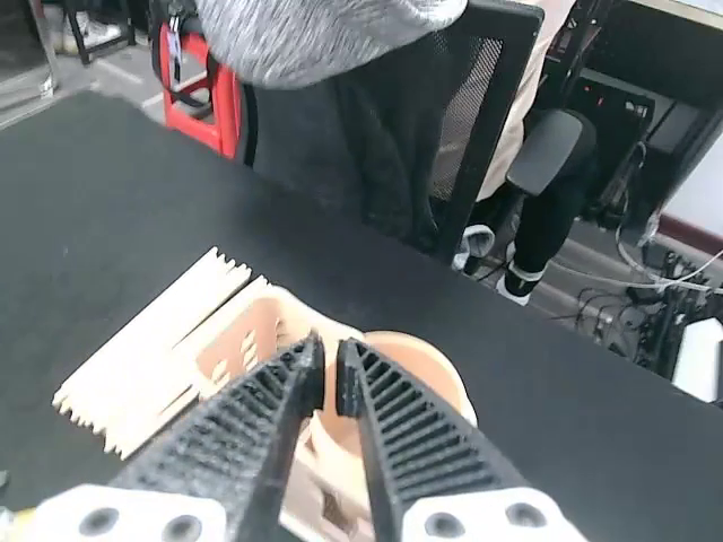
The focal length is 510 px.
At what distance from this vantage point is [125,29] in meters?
2.134

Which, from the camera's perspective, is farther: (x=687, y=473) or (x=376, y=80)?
(x=376, y=80)

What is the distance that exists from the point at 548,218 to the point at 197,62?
1119 mm

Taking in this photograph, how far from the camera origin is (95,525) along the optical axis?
73 mm

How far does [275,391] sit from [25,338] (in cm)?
44.1

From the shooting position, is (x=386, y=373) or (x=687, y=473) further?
(x=687, y=473)

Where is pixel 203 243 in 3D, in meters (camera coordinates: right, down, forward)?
(-0.161, -0.022, 0.544)

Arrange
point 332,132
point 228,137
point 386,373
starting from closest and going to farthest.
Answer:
point 386,373
point 332,132
point 228,137

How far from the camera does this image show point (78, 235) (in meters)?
0.538

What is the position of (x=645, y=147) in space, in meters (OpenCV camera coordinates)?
(0.815, -0.329, 1.446)

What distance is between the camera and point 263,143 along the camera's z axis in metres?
0.820

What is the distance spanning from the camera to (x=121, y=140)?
64.7 cm

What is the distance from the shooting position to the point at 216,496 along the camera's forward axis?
3.22 inches

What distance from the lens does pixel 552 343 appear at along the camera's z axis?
48.4 centimetres

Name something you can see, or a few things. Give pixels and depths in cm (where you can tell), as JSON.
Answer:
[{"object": "black office chair", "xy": [453, 123], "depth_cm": 65.9}, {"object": "basket", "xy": [243, 338], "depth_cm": 31.7}, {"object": "red stool", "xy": [227, 111]}]

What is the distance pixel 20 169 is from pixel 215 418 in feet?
2.066

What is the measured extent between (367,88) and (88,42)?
191.3 centimetres

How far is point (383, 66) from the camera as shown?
23.26 inches
